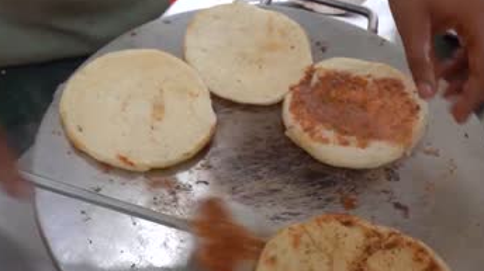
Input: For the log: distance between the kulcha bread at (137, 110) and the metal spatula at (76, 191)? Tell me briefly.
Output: About 10.7 centimetres, straight-line.
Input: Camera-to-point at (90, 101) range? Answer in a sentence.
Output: I'd estimate 56.9 centimetres.
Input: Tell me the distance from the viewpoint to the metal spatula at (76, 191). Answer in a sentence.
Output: I'd estimate 49.1 centimetres.
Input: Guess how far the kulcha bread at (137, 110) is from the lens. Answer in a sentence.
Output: It's 57.2 centimetres away.
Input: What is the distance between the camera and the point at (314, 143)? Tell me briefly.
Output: Close to 54.6 centimetres.
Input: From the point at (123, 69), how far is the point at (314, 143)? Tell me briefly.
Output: Straight line: 18.8 centimetres.
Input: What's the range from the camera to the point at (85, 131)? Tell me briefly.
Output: 54.9 centimetres or so.
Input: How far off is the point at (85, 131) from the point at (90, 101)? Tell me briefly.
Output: Looks like 3.2 centimetres.
